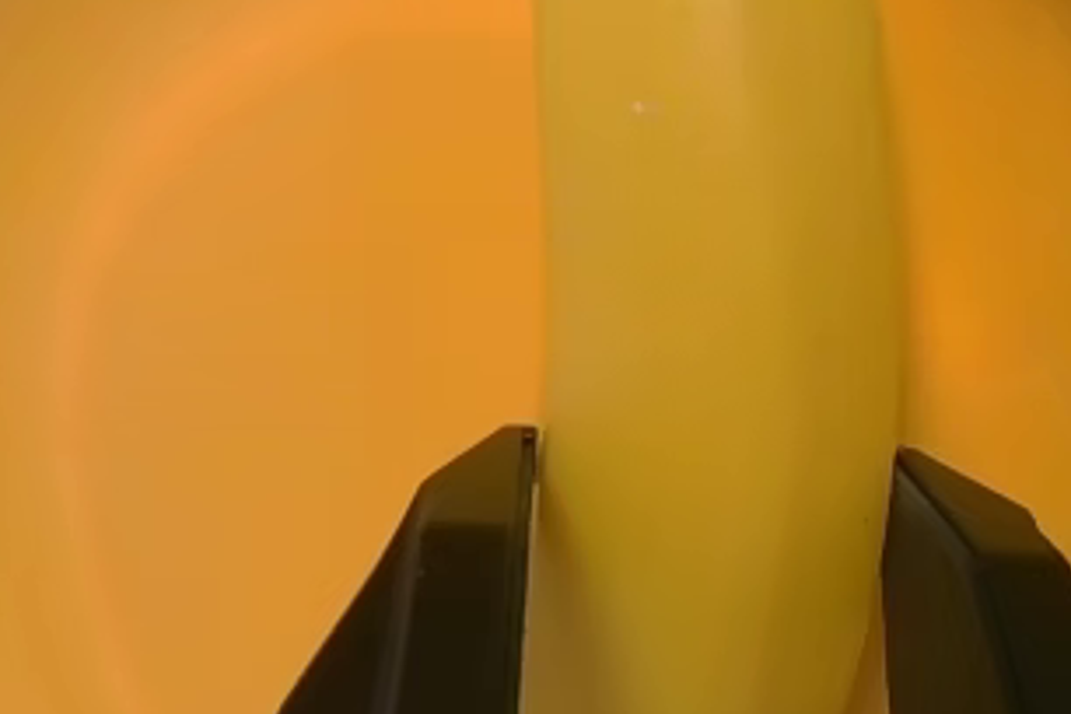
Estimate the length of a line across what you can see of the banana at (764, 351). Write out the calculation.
Real span ≈ 3.1 cm
Edges: (545, 346), (909, 355)
Apparent span = √((909 − 545)² + (355 − 346)²) = 364 px
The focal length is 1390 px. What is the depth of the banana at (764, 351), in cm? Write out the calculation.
Distance from the camera = focal length × real span / apparent span = 1390 × 3.1 / 364 = 11.8 cm
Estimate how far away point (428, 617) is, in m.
0.09
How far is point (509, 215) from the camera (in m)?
0.15
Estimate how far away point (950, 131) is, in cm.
12.8
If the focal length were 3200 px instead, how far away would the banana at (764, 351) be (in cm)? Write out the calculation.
Distance from the camera = focal length × real span / apparent span = 3200 × 3.1 / 364 = 27.3 cm
